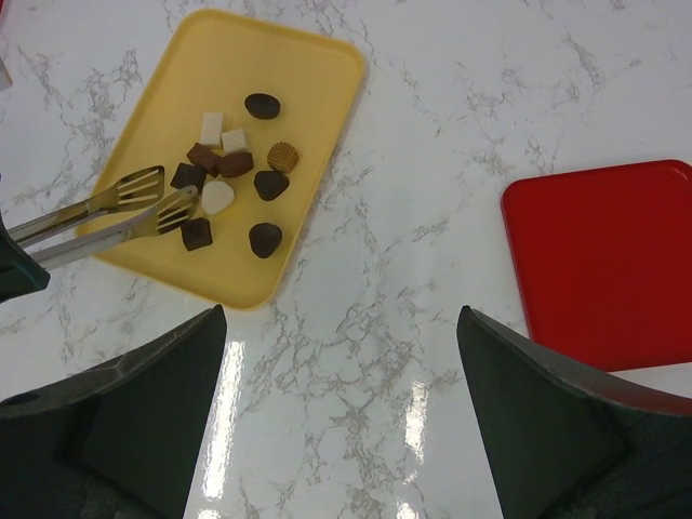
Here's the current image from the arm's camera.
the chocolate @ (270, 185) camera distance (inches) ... 16.3
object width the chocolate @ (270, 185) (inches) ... 1.3
